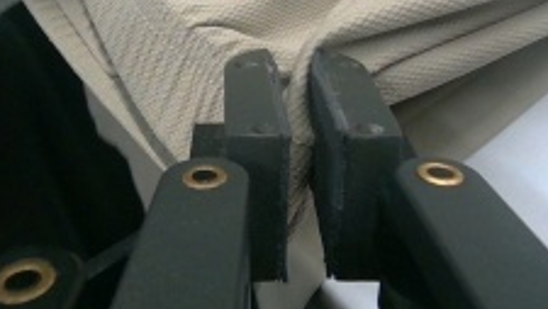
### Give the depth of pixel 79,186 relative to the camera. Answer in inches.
10.8 in

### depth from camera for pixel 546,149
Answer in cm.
14.5 cm

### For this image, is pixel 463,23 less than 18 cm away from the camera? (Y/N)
Y

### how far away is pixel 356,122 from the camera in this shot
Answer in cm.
8.1 cm

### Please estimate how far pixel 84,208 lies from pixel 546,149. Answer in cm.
21.3 cm

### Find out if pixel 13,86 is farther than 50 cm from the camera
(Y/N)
N

